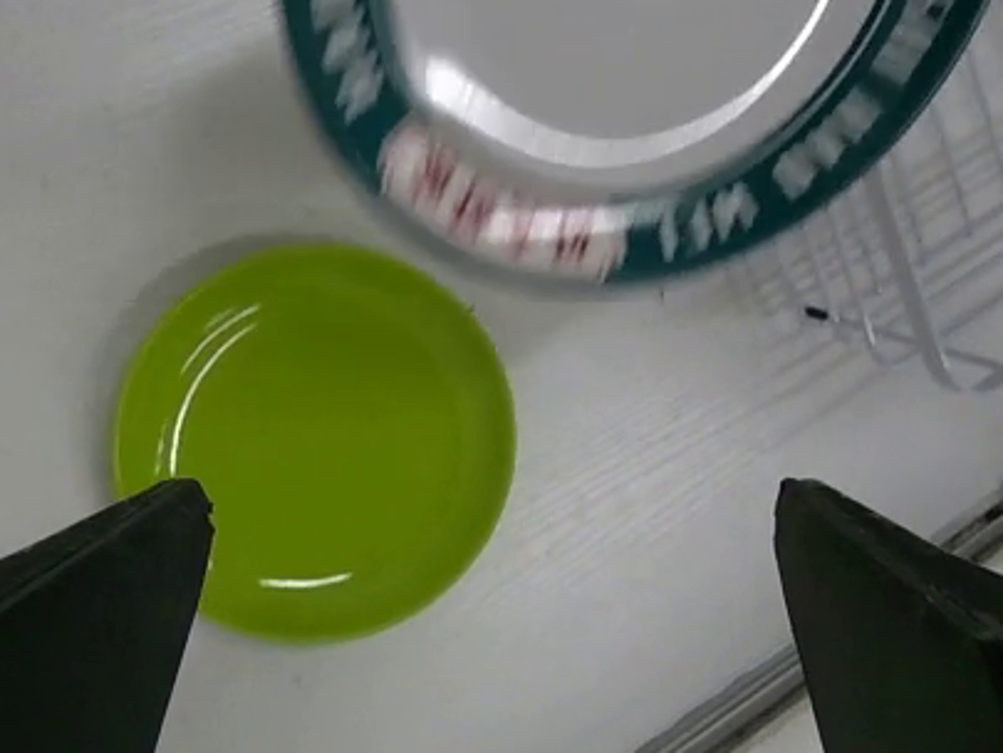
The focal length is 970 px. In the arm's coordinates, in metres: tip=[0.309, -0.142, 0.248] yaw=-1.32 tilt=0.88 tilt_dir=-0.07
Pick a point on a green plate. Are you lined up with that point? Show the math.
Green plate: pixel (320, 382)
Where the gripper would land if lowered vertically: (288, 401)
Error right in the image ≈ 0.013 m
Error up in the image ≈ 0.006 m
Image right, in the arm's axes = (cos(yaw), sin(yaw)) = (cos(-1.32), sin(-1.32)) = (0.248, -0.969)
Image up, in the arm's axes = (-sin(yaw), cos(yaw)) = (0.969, 0.248)
Move = error right × image right + error up × image up = 0.013 × (0.248, -0.969) + 0.006 × (0.969, 0.248) = (0.009, -0.011) m
Goal = tip + move = (0.309, -0.142) + (0.009, -0.011) = (0.318, -0.153) m
Length of the move = √(0.009² + (-0.011)²) = 0.014 m
Lined up (within 0.02 m)? 0.014 < 0.02, so yes
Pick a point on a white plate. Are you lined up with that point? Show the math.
White plate: pixel (610, 28)
Where the gripper would land if lowered vertically: (288, 401)
Error right in the image ≈ 0.061 m
Error up in the image ≈ 0.101 m
Image right, in the arm's axes = (cos(yaw), sin(yaw)) = (cos(-1.32), sin(-1.32)) = (0.248, -0.969)
Image up, in the arm's axes = (-sin(yaw), cos(yaw)) = (0.969, 0.248)
Move = error right × image right + error up × image up = 0.061 × (0.248, -0.969) + 0.101 × (0.969, 0.248) = (0.113, -0.034) m
Goal = tip + move = (0.309, -0.142) + (0.113, -0.034) = (0.422, -0.176) m
Length of the move = √(0.113² + (-0.034)²) = 0.118 m
Lined up (within 0.02 m)? 0.118 ≥ 0.02, so no
